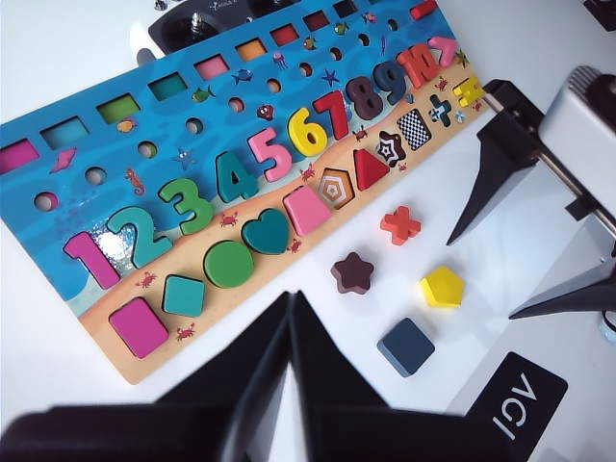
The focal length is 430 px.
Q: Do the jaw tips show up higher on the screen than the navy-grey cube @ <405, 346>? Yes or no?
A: Yes
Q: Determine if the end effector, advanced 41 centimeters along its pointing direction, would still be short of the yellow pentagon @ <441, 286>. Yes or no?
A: No
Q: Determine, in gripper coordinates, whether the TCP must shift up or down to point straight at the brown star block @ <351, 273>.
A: Down
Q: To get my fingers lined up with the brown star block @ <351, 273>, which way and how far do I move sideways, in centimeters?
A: 3 centimeters right
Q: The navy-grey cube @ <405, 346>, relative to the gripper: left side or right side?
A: Right
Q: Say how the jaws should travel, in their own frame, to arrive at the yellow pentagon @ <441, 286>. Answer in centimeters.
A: 10 centimeters right / 13 centimeters down / 20 centimeters forward
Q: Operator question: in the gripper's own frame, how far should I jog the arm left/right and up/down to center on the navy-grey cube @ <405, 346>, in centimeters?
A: 7 centimeters right / 15 centimeters down
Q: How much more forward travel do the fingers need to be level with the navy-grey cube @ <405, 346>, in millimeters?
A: Roughly 154 millimeters
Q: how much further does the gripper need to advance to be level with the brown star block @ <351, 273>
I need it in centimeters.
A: Roughly 18 centimeters
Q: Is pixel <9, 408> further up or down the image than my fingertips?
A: Down
